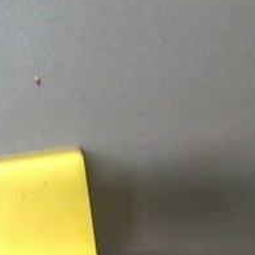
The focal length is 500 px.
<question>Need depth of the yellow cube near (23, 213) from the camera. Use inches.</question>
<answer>6.7 inches.</answer>
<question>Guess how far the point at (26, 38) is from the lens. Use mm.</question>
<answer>217 millimetres.</answer>
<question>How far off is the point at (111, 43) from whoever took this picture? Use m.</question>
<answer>0.221 metres.</answer>
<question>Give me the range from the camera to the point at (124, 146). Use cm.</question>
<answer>22.4 centimetres.</answer>
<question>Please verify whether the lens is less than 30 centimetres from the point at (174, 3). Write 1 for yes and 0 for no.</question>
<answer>1</answer>
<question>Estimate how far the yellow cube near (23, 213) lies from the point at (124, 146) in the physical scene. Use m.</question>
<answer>0.067 metres.</answer>
